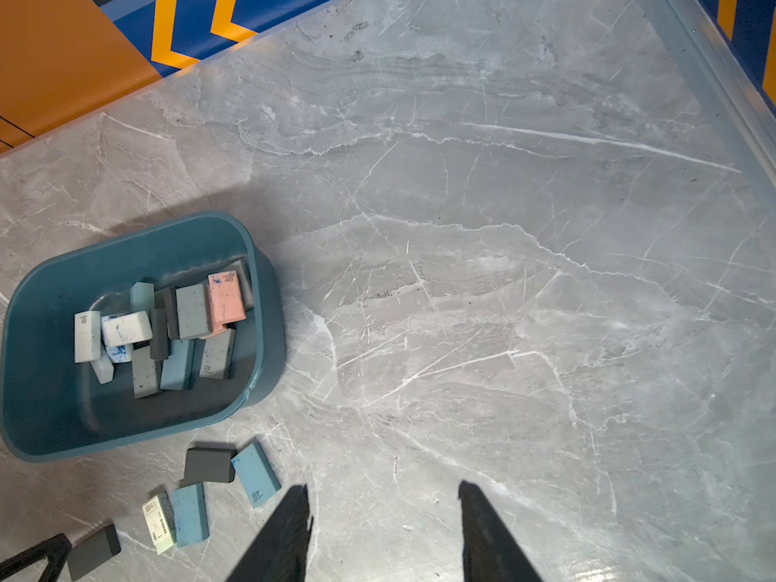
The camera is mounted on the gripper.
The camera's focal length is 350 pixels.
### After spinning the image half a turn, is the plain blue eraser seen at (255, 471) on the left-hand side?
no

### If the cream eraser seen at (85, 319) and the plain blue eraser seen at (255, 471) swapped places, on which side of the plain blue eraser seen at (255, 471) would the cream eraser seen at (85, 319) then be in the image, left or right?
right

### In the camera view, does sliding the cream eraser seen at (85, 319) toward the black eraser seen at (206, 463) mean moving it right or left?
right

